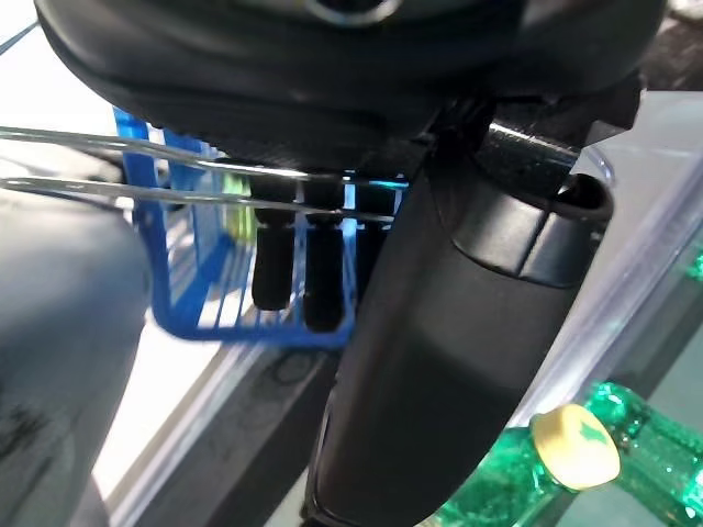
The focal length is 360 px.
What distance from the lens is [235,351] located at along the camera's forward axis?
72.3 centimetres

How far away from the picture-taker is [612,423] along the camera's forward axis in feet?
1.144

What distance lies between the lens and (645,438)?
0.329 m

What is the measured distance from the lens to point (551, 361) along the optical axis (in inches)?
14.32

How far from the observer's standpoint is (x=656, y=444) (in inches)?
12.62

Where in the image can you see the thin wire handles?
[104, 190]
